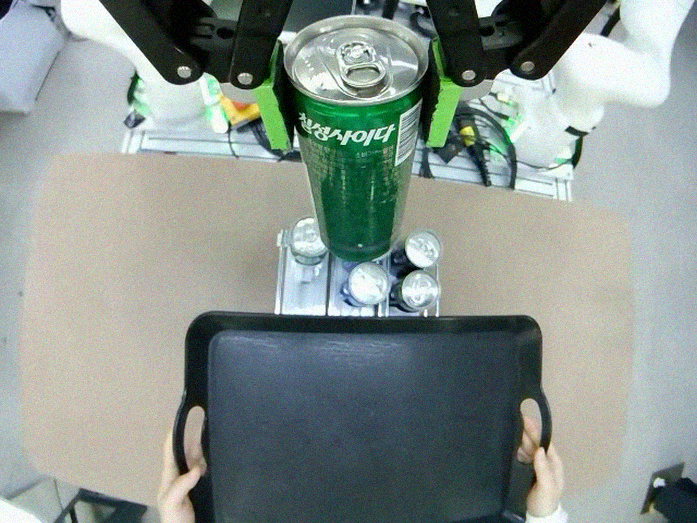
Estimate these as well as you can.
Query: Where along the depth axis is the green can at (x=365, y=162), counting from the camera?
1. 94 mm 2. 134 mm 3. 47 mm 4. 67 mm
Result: 2. 134 mm
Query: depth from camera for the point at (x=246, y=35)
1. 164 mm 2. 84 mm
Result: 2. 84 mm
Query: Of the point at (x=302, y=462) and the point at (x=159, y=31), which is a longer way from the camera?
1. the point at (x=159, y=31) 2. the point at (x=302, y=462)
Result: 2. the point at (x=302, y=462)
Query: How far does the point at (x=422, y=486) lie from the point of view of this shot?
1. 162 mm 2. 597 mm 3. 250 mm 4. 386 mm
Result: 4. 386 mm
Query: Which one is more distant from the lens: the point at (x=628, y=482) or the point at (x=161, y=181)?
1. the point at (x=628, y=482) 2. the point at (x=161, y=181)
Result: 1. the point at (x=628, y=482)
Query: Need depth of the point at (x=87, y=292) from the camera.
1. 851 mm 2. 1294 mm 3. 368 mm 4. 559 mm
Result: 4. 559 mm
